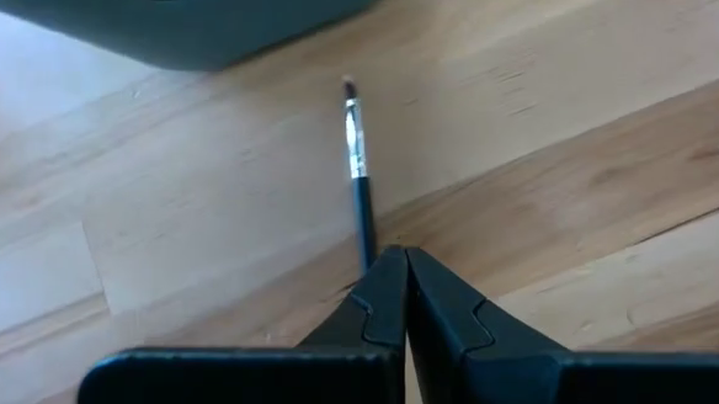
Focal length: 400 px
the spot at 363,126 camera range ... 15.4 cm.
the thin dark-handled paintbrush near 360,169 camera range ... 15.3 cm.
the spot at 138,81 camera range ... 16.3 cm.
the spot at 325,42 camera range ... 15.7 cm.
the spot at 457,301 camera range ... 7.1 cm.
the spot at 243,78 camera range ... 15.9 cm.
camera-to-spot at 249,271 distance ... 15.5 cm.
